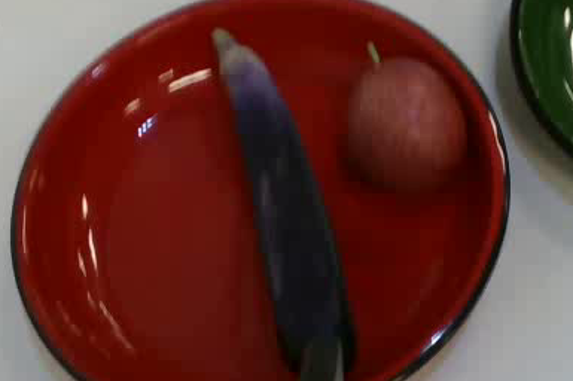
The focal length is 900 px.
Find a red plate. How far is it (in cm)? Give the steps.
Pixel: (139, 268)
Edge pixels: (14, 252), (505, 160)
Size in the image = sqrt((505 - 14)**2 + (252 - 160)**2) = 500 px
Physical size ~ 24.0 cm
Distance = focal length * physical size / size in the image = 900 * 24.0 / 500 = 43.2 cm
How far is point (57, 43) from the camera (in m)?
0.541
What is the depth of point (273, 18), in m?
0.494
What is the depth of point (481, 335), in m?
0.428
